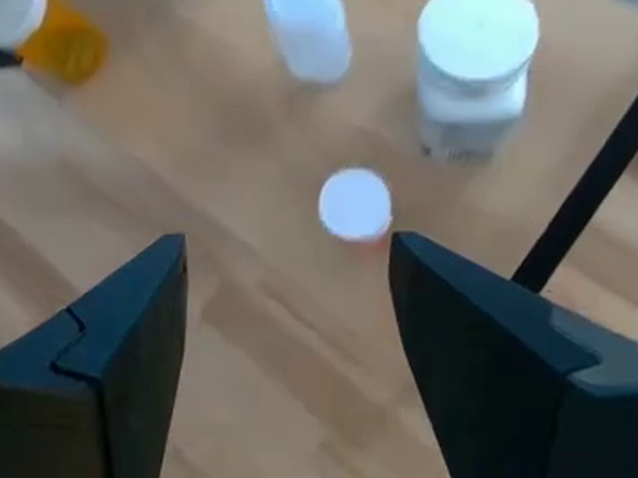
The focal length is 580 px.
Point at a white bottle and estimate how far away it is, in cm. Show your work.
Position in the image: (476, 18)
Edge pixels: (419, 67), (527, 67)
Size in the image = 527 − 419 = 108 px
Physical size ≈ 3.5 cm
Distance = focal length × physical size / size in the image = 580 × 3.5 / 108 = 18.8 cm
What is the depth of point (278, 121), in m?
0.29
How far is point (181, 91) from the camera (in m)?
0.31
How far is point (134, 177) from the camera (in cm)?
46.9
